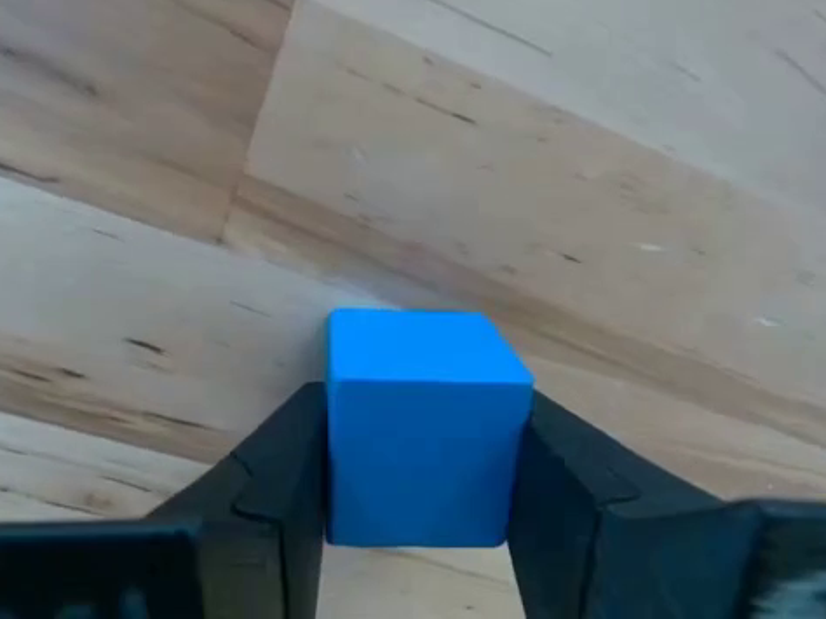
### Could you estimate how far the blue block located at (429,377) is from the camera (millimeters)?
83 millimeters

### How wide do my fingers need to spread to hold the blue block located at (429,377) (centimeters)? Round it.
3 centimeters

